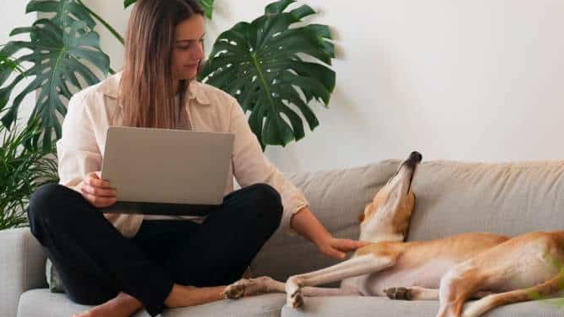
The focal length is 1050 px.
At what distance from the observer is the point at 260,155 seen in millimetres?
2990

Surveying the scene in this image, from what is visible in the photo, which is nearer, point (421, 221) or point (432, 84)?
point (421, 221)

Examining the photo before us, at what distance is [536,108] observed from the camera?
3647mm

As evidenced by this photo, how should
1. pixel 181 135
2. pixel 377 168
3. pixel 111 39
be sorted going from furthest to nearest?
pixel 111 39 > pixel 377 168 > pixel 181 135

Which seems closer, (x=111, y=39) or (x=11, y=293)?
(x=11, y=293)

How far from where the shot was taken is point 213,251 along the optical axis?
2.62 m

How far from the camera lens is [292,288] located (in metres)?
2.45

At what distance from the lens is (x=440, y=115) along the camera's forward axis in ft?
12.6

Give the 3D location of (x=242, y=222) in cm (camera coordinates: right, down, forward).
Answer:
(-10, 16, 262)

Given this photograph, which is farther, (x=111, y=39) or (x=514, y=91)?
(x=111, y=39)

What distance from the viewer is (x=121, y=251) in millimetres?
2516

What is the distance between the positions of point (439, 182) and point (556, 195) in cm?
35

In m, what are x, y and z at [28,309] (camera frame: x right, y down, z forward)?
(-0.68, 0.40, 2.82)

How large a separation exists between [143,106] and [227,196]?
35 cm

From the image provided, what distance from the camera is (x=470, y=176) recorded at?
294cm

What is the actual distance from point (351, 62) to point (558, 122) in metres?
0.85

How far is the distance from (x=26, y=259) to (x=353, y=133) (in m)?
1.54

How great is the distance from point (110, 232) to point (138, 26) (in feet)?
2.06

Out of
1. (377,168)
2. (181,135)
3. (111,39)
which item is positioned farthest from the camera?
(111,39)

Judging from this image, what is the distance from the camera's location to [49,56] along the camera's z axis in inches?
164

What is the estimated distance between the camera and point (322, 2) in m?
4.13

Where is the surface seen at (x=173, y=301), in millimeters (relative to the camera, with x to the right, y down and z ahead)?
(-264, 349, 2554)

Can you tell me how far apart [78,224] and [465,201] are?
1.06m
